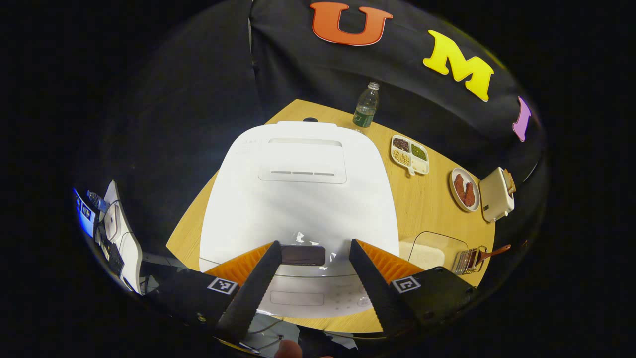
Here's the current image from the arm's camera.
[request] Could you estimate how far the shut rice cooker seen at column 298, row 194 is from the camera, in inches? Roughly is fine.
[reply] 7 inches.
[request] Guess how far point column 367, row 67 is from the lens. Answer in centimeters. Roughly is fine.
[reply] 41 centimeters.
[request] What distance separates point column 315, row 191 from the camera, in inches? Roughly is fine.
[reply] I'd estimate 7 inches.
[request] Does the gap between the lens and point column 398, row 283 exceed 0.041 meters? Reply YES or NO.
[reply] YES.
